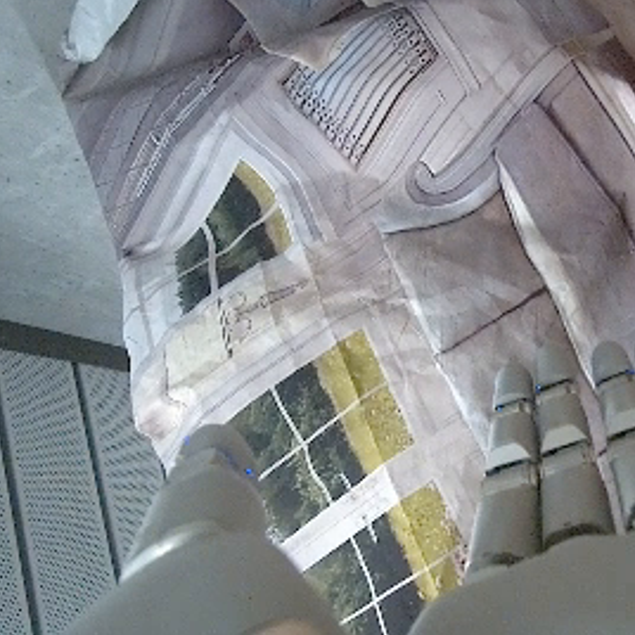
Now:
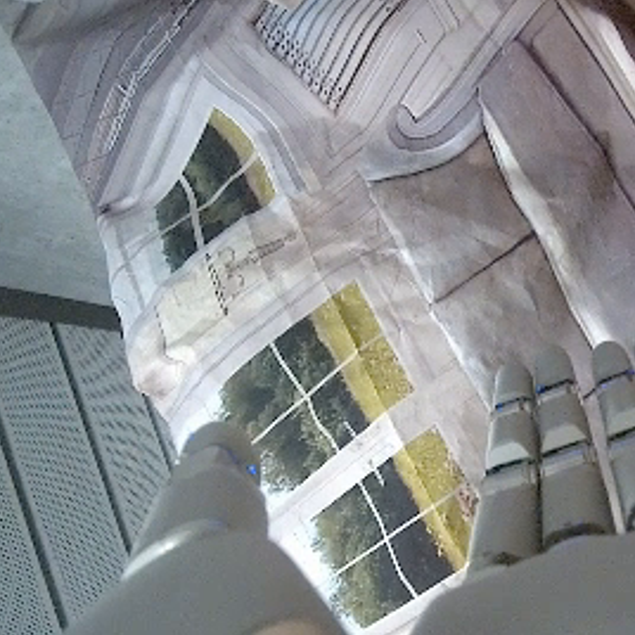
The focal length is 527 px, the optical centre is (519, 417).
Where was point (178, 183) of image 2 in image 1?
[200, 230]
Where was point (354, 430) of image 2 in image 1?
[349, 482]
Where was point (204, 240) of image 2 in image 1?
[218, 284]
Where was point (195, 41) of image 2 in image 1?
[227, 98]
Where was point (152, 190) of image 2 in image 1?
[175, 236]
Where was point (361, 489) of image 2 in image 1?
[352, 545]
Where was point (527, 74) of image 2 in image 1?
[544, 135]
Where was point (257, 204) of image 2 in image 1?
[272, 252]
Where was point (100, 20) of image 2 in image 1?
[144, 79]
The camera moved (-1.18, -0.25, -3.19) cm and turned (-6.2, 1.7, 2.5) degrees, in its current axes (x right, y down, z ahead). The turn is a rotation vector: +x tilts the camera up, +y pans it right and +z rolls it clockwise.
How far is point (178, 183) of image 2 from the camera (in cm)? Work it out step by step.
In image 1: (200, 230)
Lens distortion: small, but non-square pixels can throw off triangulation
Depth by eye ≈ 78.5 cm
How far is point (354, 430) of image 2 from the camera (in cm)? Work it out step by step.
In image 1: (349, 482)
Lens distortion: small
With the camera's turn undone = (349, 482) rotated by (6.2, -1.7, -2.5) degrees = (335, 433)
Parallax in x = 335 − 354 = -19 px
Pixels from centre = 335 − 519 = -184 px
Depth = (focal length × move right − pixels from centre × move ahead) / parallax = (527 × (-1.18) − (-184) × (-3.19)) / (-19) = (-621.86 − 586.96) / (-19) = -1208.82 / (-19) = 63.6 cm
